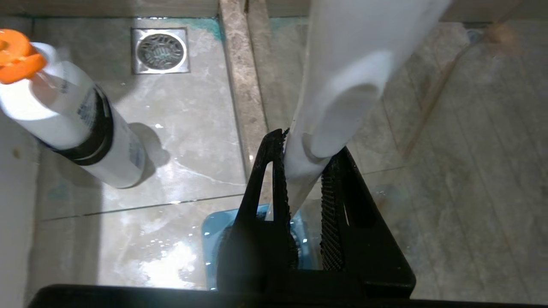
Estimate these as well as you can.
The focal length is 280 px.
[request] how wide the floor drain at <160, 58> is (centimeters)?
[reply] 9.5cm or so.
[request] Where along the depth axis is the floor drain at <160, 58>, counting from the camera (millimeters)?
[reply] It's 506mm away.
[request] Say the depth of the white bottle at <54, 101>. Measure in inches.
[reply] I'd estimate 8.6in.
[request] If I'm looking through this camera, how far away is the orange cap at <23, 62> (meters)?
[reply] 0.181m from the camera.
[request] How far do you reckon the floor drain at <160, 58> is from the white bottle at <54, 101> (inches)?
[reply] Looks like 12.5in.
